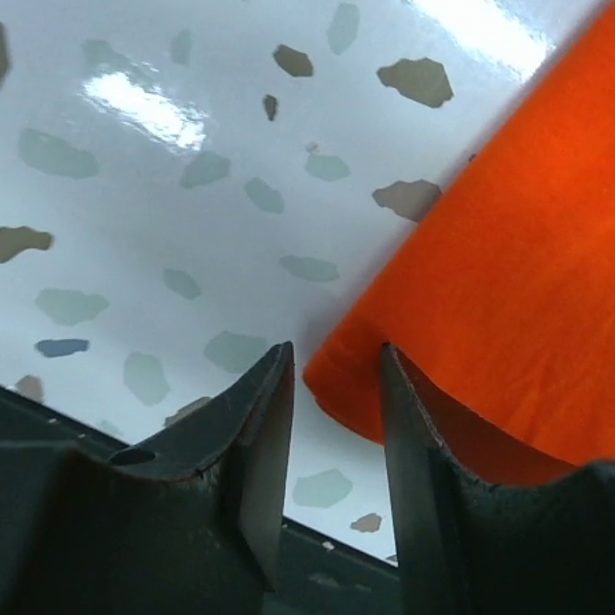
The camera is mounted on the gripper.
Does the direction the gripper faces take it within 5 cm of the orange cloth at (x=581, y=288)?

no

What's the camera's distance to the orange cloth in cm? Round it.

15 cm

